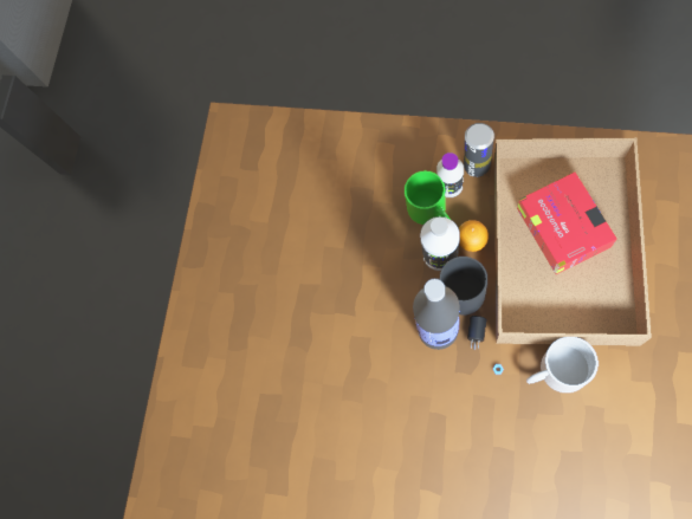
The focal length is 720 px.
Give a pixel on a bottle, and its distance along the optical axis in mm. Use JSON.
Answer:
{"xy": [439, 242], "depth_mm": 1263}

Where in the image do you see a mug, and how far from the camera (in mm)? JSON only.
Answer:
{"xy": [425, 195], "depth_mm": 1429}

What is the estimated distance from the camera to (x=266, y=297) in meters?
1.42

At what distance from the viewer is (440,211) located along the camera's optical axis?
4.386 feet

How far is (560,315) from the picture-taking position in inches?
52.06

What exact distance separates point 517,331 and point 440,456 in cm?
26.9

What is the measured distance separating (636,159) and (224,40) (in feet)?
5.52

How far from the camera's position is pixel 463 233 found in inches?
52.99

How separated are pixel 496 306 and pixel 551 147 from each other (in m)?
0.33

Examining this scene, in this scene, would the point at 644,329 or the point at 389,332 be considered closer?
the point at 644,329

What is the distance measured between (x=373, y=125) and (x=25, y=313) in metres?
1.46

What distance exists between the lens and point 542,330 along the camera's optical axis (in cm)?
131.9

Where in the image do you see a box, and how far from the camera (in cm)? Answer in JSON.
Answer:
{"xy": [566, 222], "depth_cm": 131.8}

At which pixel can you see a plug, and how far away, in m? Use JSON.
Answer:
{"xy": [477, 330], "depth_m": 1.307}

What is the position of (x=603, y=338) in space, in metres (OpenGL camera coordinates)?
(0.452, -0.139, -1.241)

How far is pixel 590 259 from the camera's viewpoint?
4.412 feet

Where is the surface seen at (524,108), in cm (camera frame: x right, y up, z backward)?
(58.3, 49.4, -233.1)

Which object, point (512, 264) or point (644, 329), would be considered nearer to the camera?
point (644, 329)

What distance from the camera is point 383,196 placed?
1.45 meters

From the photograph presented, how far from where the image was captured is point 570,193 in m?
1.33
